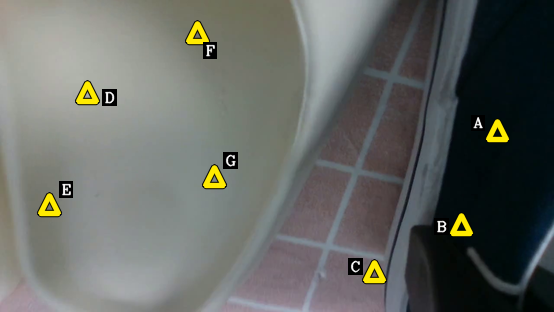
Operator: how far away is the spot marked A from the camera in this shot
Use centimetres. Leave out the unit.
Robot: 9.1
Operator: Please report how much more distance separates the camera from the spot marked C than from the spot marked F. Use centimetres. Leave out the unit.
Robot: 7.1
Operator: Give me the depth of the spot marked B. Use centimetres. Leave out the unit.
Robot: 10.2
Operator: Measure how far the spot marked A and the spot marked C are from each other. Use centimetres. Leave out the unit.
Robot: 12.5
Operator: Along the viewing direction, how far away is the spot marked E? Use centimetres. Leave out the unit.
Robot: 14.7
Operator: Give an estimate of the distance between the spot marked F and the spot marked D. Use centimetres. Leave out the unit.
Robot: 4.3
